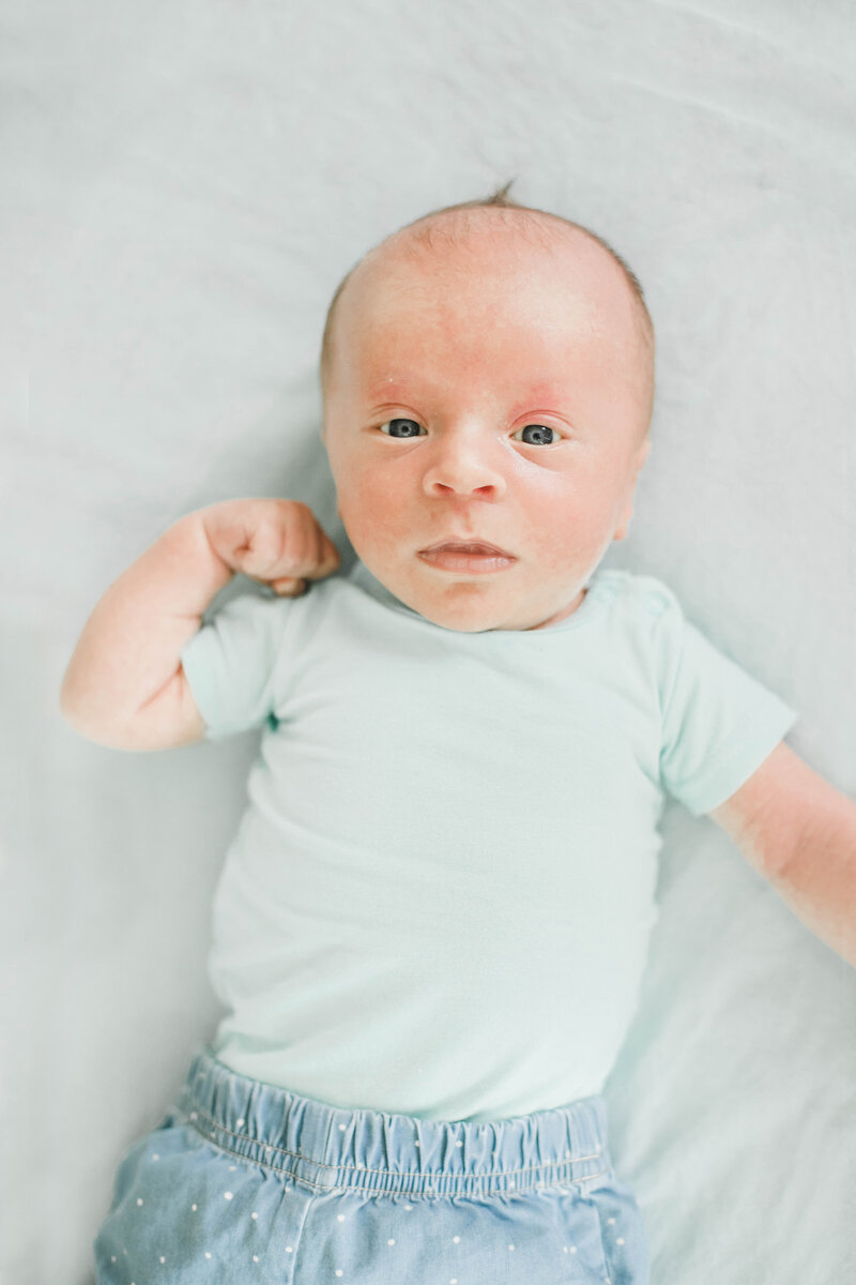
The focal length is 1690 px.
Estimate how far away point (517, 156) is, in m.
0.597
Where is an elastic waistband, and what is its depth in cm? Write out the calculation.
Position in the image: (393, 1142)
Edge pixels: (178, 1106), (609, 1164)
Size in the image = sqrt((609 - 178)^2 + (1164 - 1106)^2) = 435 px
Physical size: about 13.6 cm
Depth = focal length * physical size / size in the image = 1690 * 13.6 / 435 = 52.8 cm
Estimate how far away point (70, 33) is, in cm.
60.1
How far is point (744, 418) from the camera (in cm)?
58.4
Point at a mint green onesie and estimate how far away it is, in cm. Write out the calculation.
Position in the image: (453, 835)
Edge pixels: (258, 1077), (658, 584)
Size in the image = sqrt((658 - 258)^2 + (1077 - 584)^2) = 635 px
Physical size: about 20.6 cm
Depth = focal length * physical size / size in the image = 1690 * 20.6 / 635 = 54.8 cm
